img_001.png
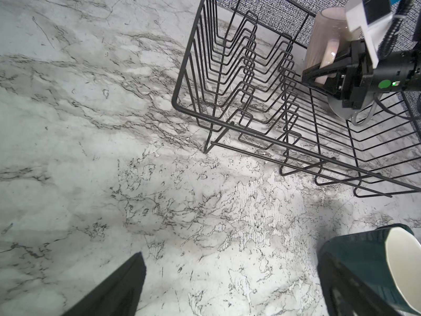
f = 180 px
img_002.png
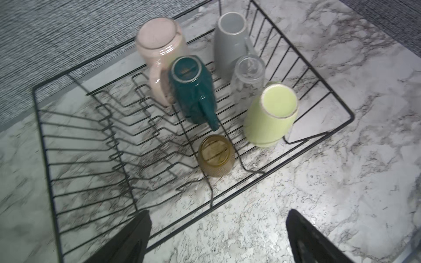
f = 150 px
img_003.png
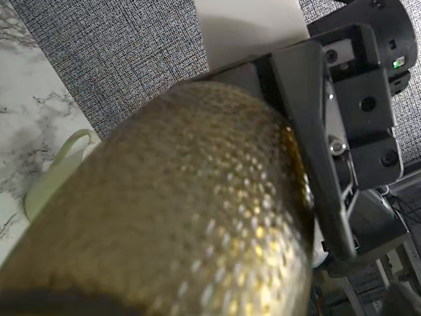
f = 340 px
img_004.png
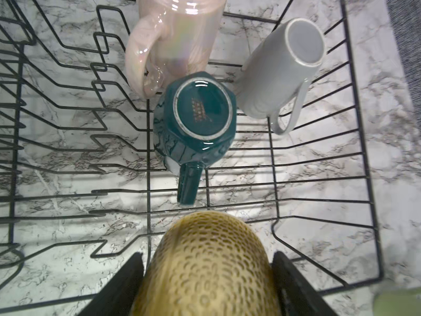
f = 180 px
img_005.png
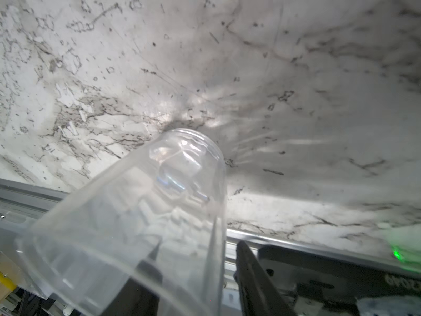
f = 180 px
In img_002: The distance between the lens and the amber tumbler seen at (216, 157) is twenty-two centimetres.
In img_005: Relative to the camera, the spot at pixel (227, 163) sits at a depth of eleven centimetres.
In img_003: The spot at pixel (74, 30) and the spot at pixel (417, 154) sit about seventy-four centimetres from each other.
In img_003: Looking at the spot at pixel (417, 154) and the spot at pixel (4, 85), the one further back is the spot at pixel (417, 154).
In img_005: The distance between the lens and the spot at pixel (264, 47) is eight centimetres.
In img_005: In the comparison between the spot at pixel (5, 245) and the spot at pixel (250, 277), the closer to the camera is the spot at pixel (250, 277).
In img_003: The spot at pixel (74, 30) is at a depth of sixty-four centimetres.
